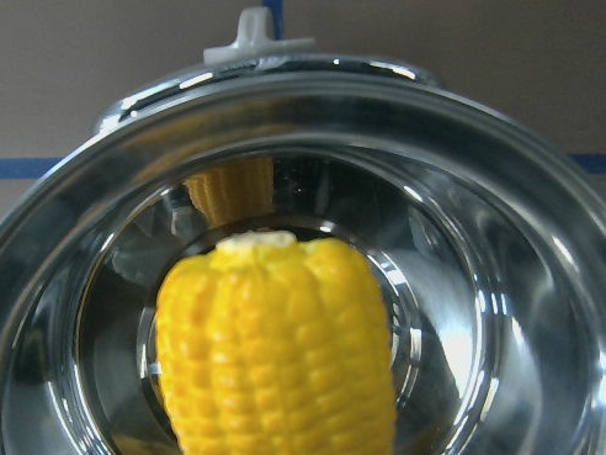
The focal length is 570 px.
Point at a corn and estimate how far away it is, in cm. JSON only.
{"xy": [276, 381], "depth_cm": 11.4}
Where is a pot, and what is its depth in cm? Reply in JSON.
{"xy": [92, 432], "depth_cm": 26.0}
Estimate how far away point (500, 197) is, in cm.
17.7
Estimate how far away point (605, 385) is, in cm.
19.1
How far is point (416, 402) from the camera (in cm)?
27.5
